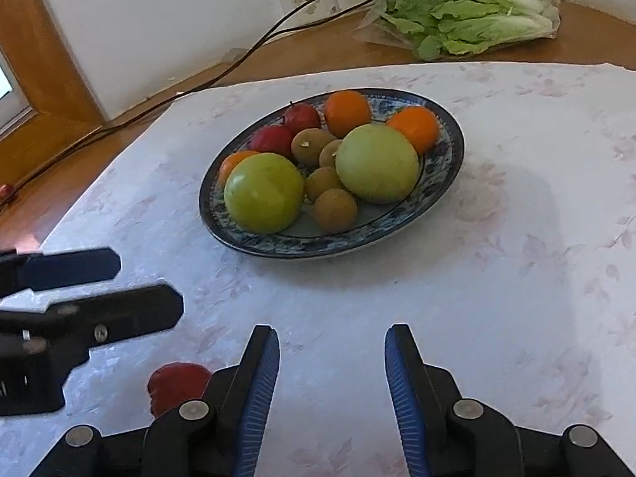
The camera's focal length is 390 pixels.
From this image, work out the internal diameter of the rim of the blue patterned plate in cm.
16.2
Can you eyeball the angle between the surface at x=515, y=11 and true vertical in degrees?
56
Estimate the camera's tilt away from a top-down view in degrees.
47
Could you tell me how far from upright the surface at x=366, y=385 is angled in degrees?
90
